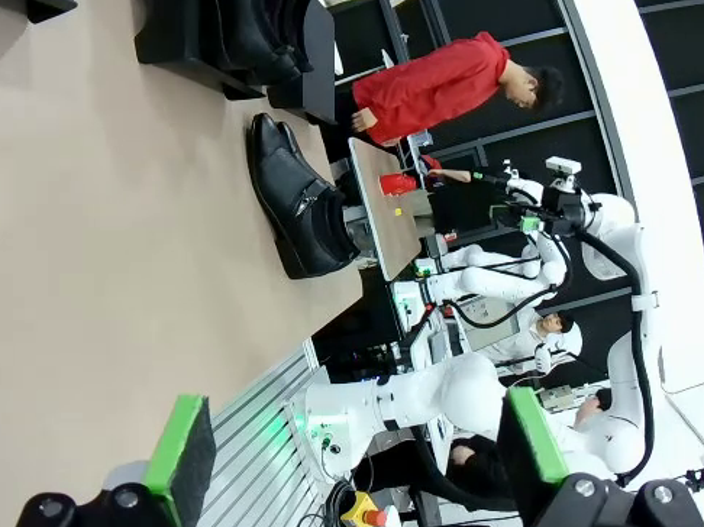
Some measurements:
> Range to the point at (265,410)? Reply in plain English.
Seen from the camera, the point at (265,410) lies at a depth of 92.8 cm.
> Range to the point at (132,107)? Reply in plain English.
Seen from the camera, the point at (132,107) lies at a depth of 51.2 cm.
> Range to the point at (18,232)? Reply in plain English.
Seen from the camera, the point at (18,232) lies at a depth of 33.8 cm.
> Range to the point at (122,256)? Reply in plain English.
Seen from the camera, the point at (122,256) lies at a depth of 45.4 cm.
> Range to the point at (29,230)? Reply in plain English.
Seen from the camera, the point at (29,230) lies at a depth of 34.9 cm.
